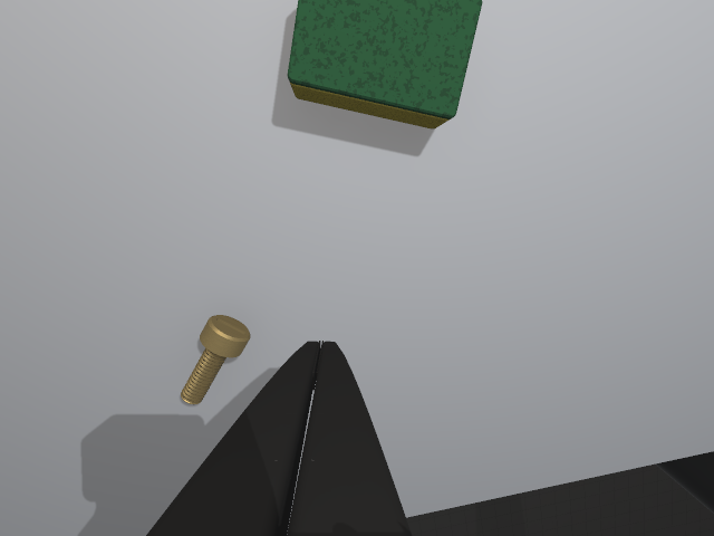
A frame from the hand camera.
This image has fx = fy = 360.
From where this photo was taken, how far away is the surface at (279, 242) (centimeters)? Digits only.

25.0

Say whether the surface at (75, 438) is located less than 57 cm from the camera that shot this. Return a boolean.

true

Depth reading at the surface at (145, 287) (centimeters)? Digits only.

25.0

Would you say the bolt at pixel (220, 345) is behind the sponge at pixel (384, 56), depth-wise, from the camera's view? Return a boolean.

true

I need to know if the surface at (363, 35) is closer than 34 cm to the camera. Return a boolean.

true

